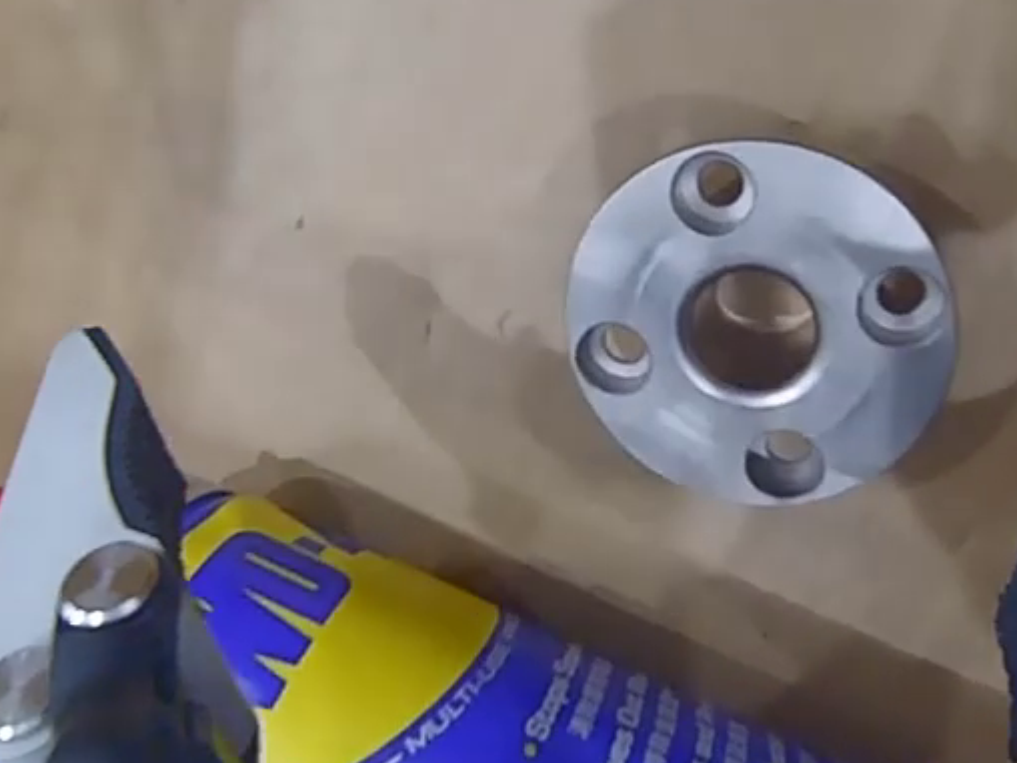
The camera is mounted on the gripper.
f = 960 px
From the round metal flange at (761, 323) to the spray can at (575, 731) it is 0.071 m.
The round metal flange has a width of 0.055 m.
The distance from the camera to the spray can is 0.151 m.
The distance between the lens and the round metal flange is 0.140 m.
